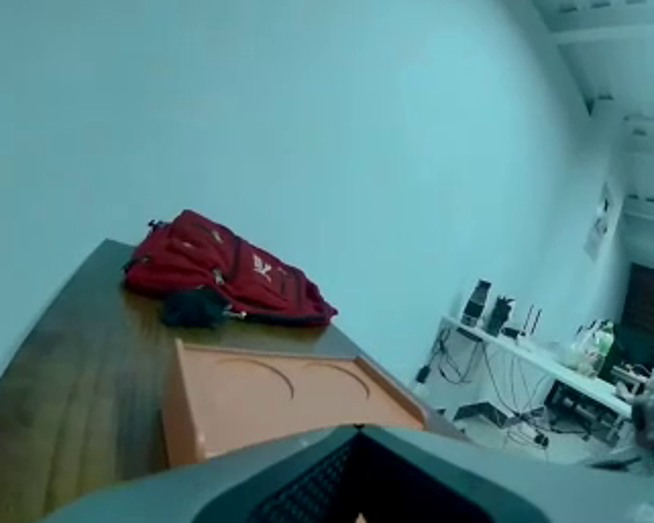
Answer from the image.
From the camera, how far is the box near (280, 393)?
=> Approximately 0.275 metres.
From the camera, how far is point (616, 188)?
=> Approximately 2.183 metres.
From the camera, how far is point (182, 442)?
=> Approximately 0.193 metres.
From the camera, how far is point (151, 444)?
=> Approximately 0.228 metres.
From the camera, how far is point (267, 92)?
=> Approximately 0.874 metres.
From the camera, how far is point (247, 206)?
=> Approximately 0.941 metres.
